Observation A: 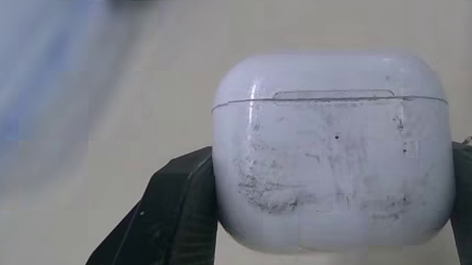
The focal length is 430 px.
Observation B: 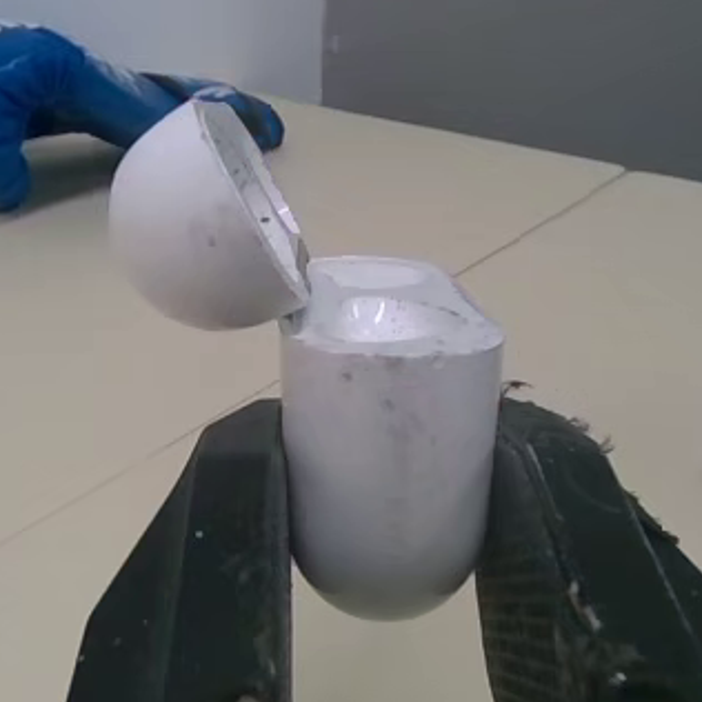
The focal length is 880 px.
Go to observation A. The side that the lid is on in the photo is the right.
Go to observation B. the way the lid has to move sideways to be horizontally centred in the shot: right.
